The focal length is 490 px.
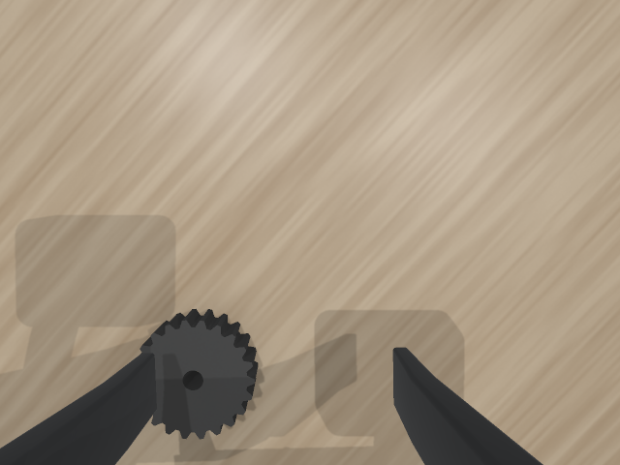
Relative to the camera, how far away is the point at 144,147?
0.175m

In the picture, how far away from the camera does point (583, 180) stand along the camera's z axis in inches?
7.15

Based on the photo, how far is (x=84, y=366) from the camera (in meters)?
0.182

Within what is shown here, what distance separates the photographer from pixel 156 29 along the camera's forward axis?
0.565ft

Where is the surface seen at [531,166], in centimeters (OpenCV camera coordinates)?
(8.2, -2.4, 18.1)

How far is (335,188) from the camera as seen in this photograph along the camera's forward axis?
0.587ft

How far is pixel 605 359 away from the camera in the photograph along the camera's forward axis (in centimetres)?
18.8

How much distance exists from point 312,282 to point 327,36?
0.294 ft

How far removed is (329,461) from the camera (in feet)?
0.616

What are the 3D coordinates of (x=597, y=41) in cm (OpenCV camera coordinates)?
(10.4, -6.9, 17.8)

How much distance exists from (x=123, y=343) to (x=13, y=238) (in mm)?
56

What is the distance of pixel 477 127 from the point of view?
0.587ft

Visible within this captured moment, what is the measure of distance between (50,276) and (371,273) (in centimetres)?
11.9

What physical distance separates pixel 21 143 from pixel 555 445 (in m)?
0.231
